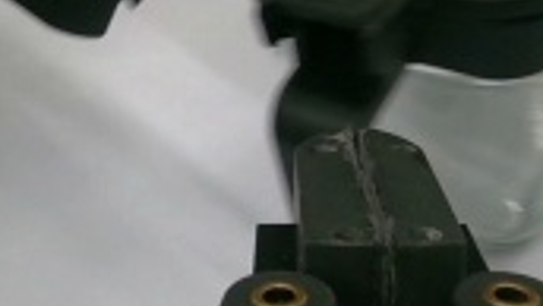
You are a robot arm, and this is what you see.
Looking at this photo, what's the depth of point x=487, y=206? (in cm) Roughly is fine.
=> Around 18 centimeters.
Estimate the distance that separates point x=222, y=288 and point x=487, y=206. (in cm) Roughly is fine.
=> Around 7 centimeters.
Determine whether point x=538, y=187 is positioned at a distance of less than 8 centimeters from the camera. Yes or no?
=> No.
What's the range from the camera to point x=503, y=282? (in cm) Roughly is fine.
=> Around 7 centimeters.
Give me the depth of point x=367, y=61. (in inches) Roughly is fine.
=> Around 5 inches.
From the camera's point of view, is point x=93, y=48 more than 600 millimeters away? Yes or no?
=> No.
